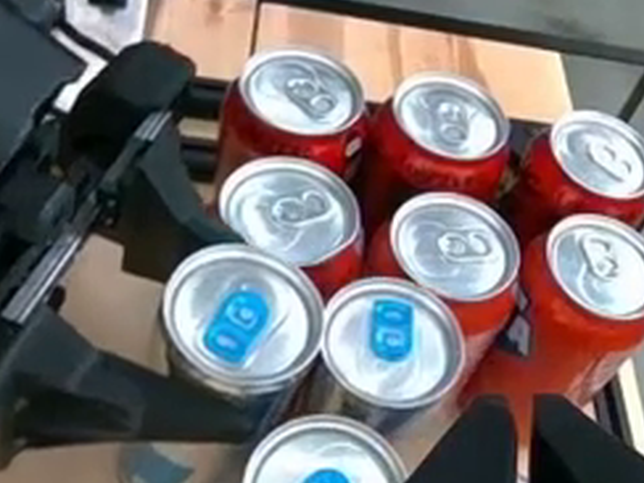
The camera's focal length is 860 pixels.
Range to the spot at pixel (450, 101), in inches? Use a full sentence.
Measured from the camera, the spot at pixel (450, 101) is 15.7 inches away.

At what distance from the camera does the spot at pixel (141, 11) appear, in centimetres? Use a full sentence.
The spot at pixel (141, 11) sits 63.2 centimetres from the camera.

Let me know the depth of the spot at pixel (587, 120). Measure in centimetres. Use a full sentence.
The z-distance from the camera to the spot at pixel (587, 120) is 40.9 centimetres.

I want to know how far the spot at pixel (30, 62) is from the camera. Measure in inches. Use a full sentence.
The estimated depth of the spot at pixel (30, 62) from the camera is 9.8 inches.

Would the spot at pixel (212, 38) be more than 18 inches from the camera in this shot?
yes

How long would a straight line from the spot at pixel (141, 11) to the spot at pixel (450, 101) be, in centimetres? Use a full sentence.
The distance separating the spot at pixel (141, 11) and the spot at pixel (450, 101) is roughly 31.0 centimetres.

